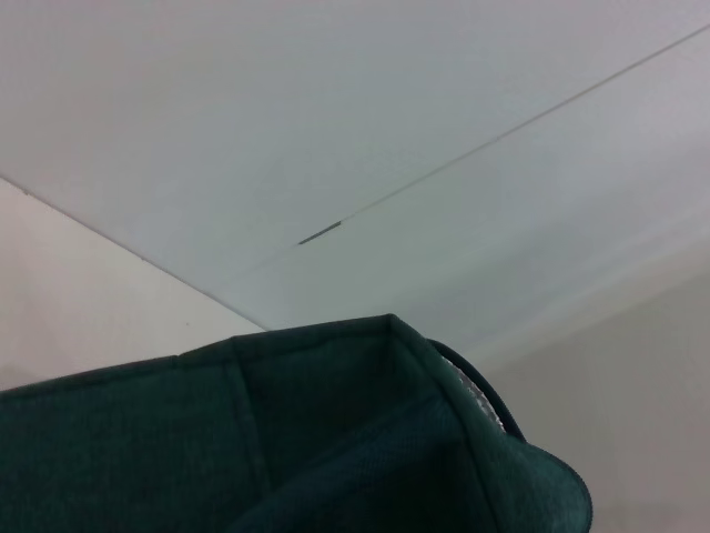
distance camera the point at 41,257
about 0.403 m
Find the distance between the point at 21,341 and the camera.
about 0.348 m
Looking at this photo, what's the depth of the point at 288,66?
about 0.403 m
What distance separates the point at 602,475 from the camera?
about 1.313 m
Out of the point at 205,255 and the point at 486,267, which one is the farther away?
the point at 486,267
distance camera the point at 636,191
about 0.780 m
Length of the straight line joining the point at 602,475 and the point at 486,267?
about 0.700 m
